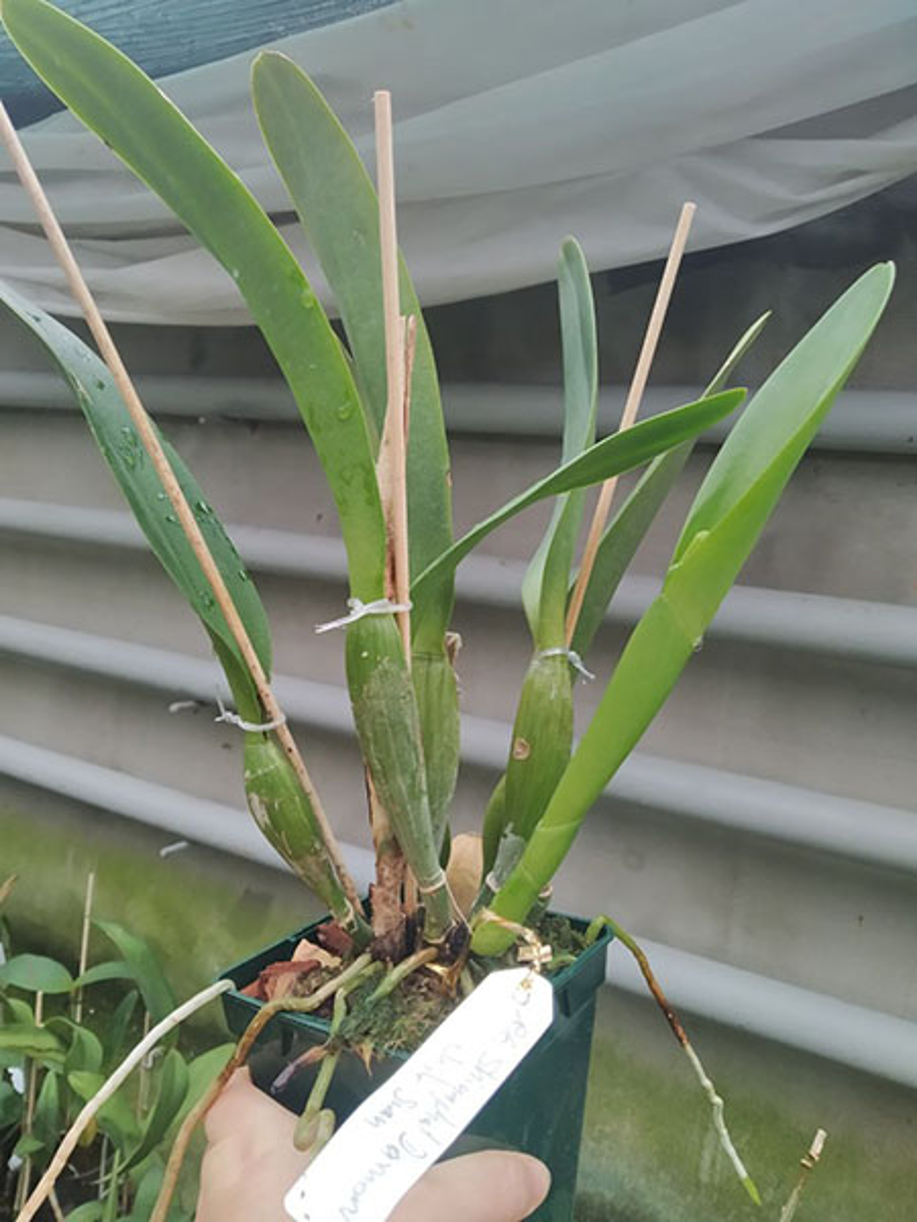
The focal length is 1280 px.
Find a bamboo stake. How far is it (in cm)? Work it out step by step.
Position in the image: (394, 375)
Edge pixels: (382, 90), (406, 660)
Span in the image = √((406 - 382)² + (660 - 90)²) = 571 px
Physical span ≈ 17.4 cm
Depth = focal length · physical span / span in the image = 1280 · 17.4 / 571 = 39.0 cm
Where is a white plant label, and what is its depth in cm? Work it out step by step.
Position in the image: (424, 1102)
Edge pixels: (310, 1220), (543, 980)
Span in the image = √((543 - 310)² + (1220 - 980)²) = 334 px
Physical span ≈ 9.2 cm
Depth = focal length · physical span / span in the image = 1280 · 9.2 / 334 = 35.3 cm
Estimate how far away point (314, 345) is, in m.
0.379
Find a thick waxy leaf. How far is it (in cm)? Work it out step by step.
Position in the image: (702, 571)
Edge pixels: (488, 950), (879, 265)
Span in the image = √((879 - 488)² + (950 - 265)²) = 789 px
Physical span ≈ 24.1 cm
Depth = focal length · physical span / span in the image = 1280 · 24.1 / 789 = 39.1 cm
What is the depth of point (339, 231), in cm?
40.9
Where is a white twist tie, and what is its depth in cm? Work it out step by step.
Position in the image: (363, 612)
Edge pixels: (316, 624), (410, 603)
Span in the image = √((410 - 316)² + (624 - 603)²) = 96 px
Physical span ≈ 2.9 cm
Depth = focal length · physical span / span in the image = 1280 · 2.9 / 96 = 38.7 cm
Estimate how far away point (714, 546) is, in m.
0.361
